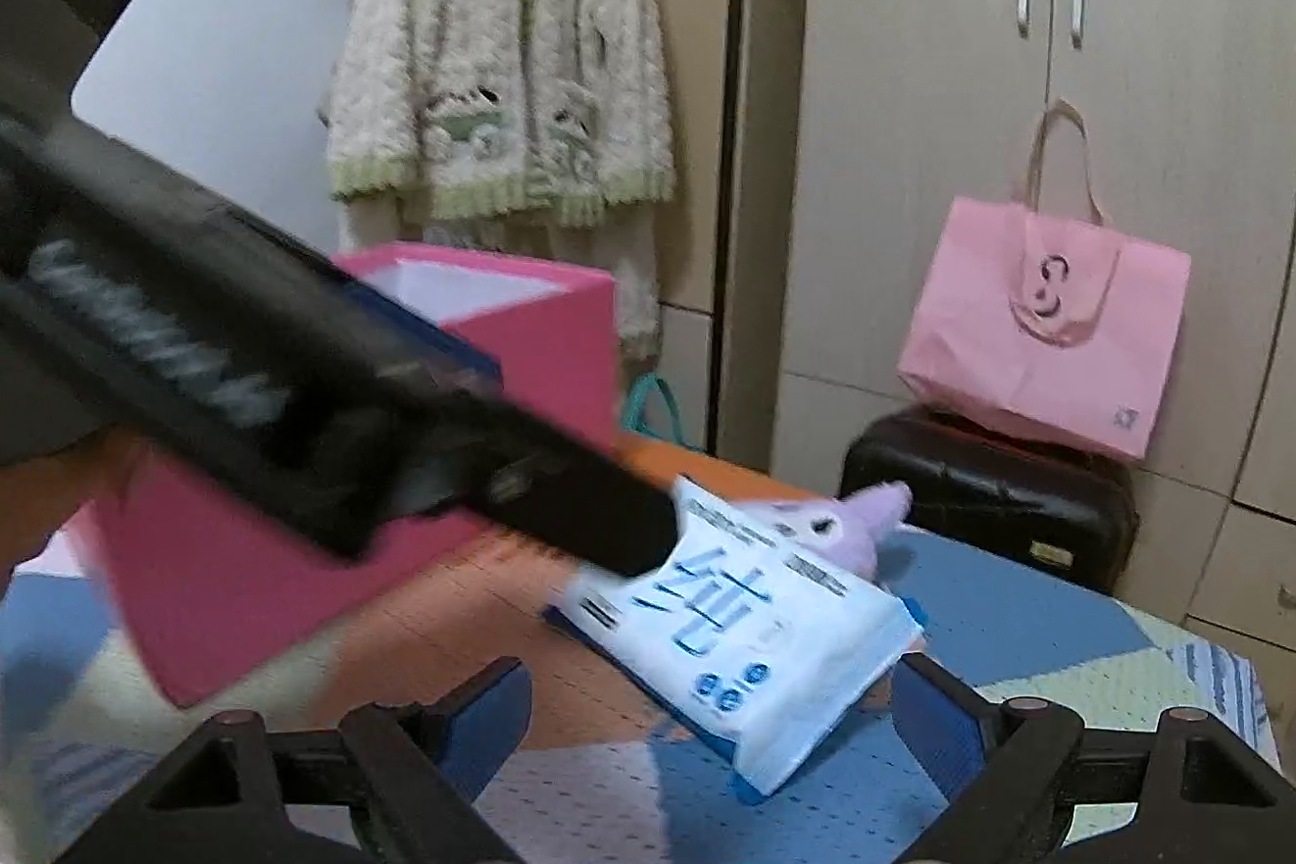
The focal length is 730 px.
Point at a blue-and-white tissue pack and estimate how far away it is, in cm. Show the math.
Pixel: (750, 636)
Edges: (658, 701), (805, 549)
Size in pixels = √((805 − 658)² + (701 − 549)²) = 211 px
True size ≈ 7.3 cm
Depth = focal length × true size ÷ size in pixels = 730 × 7.3 ÷ 211 = 25.3 cm
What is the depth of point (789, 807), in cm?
21.4
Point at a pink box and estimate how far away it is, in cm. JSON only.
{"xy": [211, 587], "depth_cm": 21.9}
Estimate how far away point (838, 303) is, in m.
1.01
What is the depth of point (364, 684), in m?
0.25
